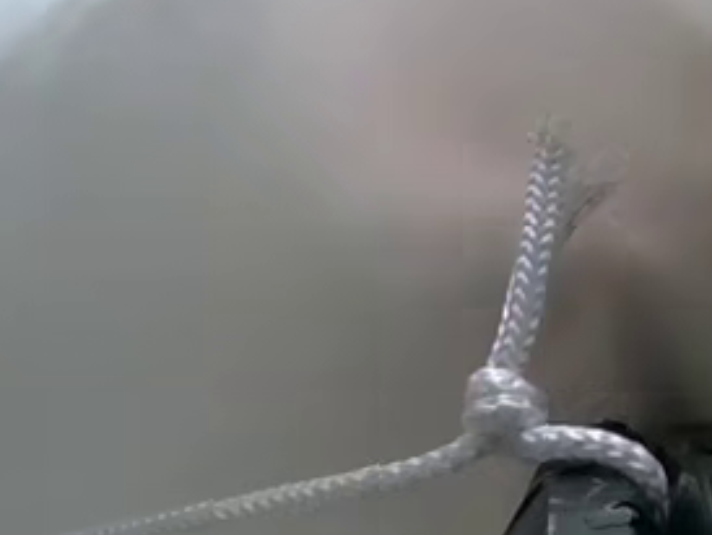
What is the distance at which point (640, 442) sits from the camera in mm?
77

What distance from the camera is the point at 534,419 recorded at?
0.079 metres

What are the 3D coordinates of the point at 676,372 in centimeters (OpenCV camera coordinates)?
(2.7, 0.9, 8.6)

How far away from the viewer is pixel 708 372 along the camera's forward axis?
0.085m

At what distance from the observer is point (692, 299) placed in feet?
0.275

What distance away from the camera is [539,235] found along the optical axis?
8.2cm

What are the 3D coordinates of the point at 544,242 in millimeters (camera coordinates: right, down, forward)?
(15, -2, 82)

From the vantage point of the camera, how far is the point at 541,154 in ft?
0.276

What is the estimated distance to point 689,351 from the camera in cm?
8.5

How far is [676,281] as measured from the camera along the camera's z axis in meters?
0.084
